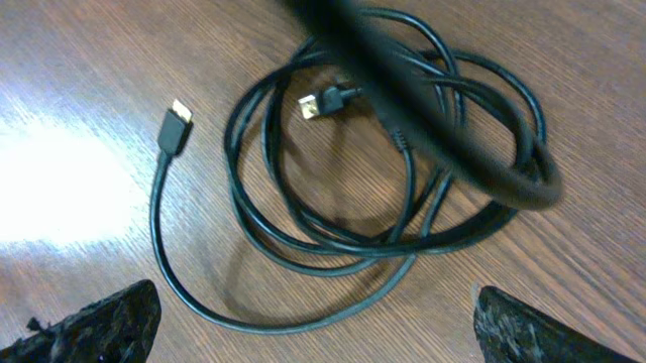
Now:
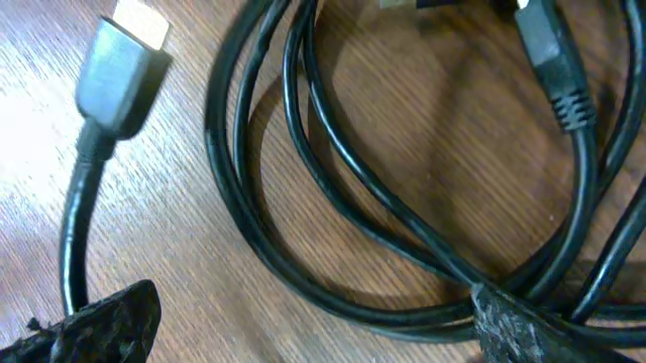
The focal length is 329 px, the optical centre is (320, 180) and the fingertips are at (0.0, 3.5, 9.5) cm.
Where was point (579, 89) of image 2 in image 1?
[401, 130]
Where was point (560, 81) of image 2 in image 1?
[391, 126]
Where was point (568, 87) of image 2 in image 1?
[395, 129]
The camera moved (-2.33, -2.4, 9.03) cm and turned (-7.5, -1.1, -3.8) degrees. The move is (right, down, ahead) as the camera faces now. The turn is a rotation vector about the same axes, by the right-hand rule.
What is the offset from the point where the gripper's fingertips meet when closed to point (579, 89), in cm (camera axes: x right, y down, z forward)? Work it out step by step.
Match in image 1: (401, 130)
Lens distortion: small
With the camera's turn undone = (401, 130) rotated by (7.5, 1.1, 3.8) degrees = (415, 90)
Parallax in x = 415 − 579 = -164 px
Pixels from centre = 415 − 320 = 95 px
Depth = (focal length × move right − pixels from centre × move ahead) / parallax = (329 × (-2.33) − 95 × 9.03) / (-164) = (-766.57 − 857.85) / (-164) = -1624.42 / (-164) = 9.9 cm
Right of the camera = (x − centre x) × depth / focal length = (579 − 320) × 9.9 / 329 = 7.8 cm
Down from the camera = (y − centre y) × depth / focal length = (89 − 180) × 9.9 / 329 = -2.7 cm
From the fingertips = (right, down, depth) − fingertips = (7.8, -2.7, 9.9) − (0.0, 3.5, 9.5) = (7.8, -6.2, 0.4) cm
Between the fingers? no
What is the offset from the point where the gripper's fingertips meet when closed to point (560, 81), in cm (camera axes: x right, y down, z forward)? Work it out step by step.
Match in image 1: (391, 126)
Lens distortion: small
With the camera's turn undone = (391, 126) rotated by (7.5, 1.1, 3.8) degrees = (405, 86)
Parallax in x = 405 − 560 = -155 px
Pixels from centre = 405 − 320 = 85 px
Depth = (focal length × move right − pixels from centre × move ahead) / parallax = (329 × (-2.33) − 85 × 9.03) / (-155) = (-766.57 − 767.55) / (-155) = -1534.12 / (-155) = 9.9 cm
Right of the camera = (x − centre x) × depth / focal length = (560 − 320) × 9.9 / 329 = 7.2 cm
Down from the camera = (y − centre y) × depth / focal length = (81 − 180) × 9.9 / 329 = -3.0 cm
From the fingertips = (right, down, depth) − fingertips = (7.2, -3.0, 9.9) − (0.0, 3.5, 9.5) = (7.2, -6.5, 0.4) cm
Between the fingers? no
